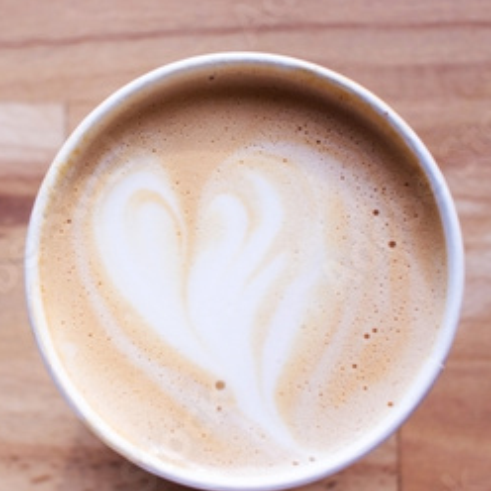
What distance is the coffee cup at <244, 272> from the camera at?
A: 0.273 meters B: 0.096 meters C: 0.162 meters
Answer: A
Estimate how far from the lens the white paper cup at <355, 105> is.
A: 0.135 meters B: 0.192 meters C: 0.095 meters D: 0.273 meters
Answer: D
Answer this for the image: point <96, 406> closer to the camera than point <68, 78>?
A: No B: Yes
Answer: B
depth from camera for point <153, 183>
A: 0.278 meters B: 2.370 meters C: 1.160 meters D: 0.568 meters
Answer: A
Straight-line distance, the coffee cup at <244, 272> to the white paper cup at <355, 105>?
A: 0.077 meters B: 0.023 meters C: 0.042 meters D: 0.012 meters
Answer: C
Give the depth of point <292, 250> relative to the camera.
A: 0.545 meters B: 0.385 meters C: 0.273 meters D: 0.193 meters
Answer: C
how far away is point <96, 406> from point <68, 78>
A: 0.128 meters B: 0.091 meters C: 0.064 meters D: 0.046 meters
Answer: B
